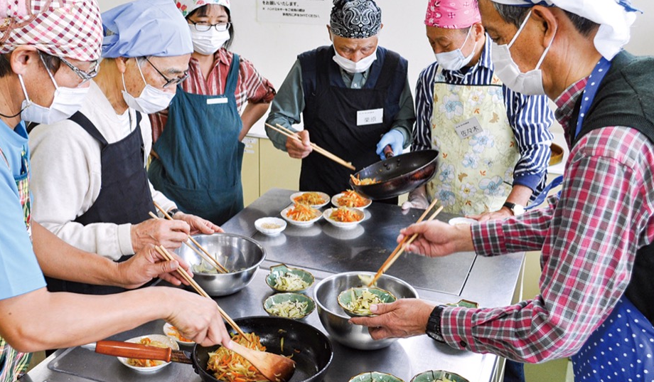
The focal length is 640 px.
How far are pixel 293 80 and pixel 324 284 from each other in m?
1.45

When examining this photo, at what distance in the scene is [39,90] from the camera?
137 centimetres

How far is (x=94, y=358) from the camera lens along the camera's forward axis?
5.63 ft

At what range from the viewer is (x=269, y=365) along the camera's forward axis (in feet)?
5.33

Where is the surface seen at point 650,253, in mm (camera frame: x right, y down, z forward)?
(646, 125, 1301)

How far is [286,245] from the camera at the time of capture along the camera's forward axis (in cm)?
254

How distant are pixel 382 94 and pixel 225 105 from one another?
767 mm

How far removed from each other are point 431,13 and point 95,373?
1.94m

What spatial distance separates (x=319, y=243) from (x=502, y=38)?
4.20 feet

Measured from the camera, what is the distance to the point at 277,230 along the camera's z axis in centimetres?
259

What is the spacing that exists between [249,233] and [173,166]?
23.2 inches

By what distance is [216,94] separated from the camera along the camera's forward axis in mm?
3007

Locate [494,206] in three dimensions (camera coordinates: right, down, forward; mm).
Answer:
(756, 70, 2908)

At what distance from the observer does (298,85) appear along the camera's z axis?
10.4 ft

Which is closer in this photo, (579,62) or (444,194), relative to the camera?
(579,62)

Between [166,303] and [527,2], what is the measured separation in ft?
3.41

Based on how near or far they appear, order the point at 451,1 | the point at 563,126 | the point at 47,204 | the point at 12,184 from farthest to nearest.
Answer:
the point at 451,1
the point at 47,204
the point at 563,126
the point at 12,184

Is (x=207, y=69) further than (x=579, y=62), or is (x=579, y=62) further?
(x=207, y=69)

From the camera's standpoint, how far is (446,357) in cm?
178

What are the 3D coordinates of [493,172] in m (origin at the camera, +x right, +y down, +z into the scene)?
(0.75, -0.08, 2.88)

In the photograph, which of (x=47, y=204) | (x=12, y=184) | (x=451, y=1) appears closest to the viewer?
(x=12, y=184)

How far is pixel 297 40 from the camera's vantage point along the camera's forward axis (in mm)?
4504

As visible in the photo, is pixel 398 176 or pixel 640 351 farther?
pixel 398 176
